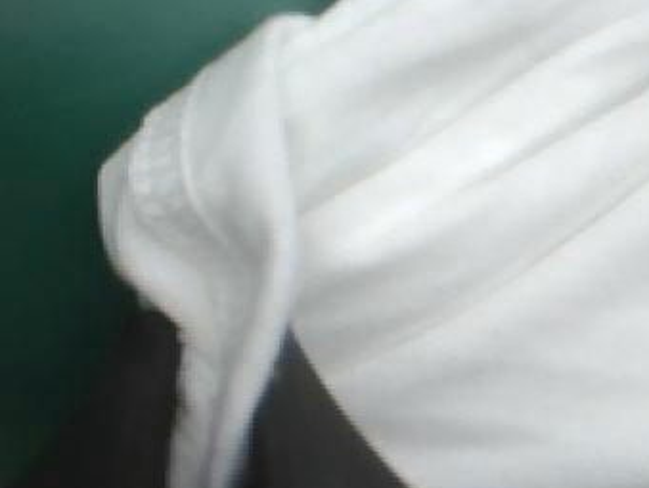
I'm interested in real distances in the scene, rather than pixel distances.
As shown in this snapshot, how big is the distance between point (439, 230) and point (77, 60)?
0.162 ft

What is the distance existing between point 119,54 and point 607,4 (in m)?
0.062

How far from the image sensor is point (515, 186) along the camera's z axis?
0.123m

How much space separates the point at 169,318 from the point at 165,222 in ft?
0.037

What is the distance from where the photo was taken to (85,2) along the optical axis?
0.361 feet

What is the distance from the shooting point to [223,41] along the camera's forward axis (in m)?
0.115

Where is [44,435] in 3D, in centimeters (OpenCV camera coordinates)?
(-3.6, 2.5, 12.2)

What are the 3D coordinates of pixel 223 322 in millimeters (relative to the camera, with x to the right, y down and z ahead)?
(-12, 9, 109)

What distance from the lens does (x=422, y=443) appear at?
12.5cm

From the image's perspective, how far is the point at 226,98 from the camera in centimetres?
11.3

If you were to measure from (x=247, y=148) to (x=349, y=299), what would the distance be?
0.023 metres

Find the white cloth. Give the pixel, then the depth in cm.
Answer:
(559,199), 12.5 cm

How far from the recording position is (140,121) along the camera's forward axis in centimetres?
11.7

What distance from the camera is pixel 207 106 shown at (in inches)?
4.48

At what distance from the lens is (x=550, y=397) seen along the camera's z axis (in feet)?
0.417
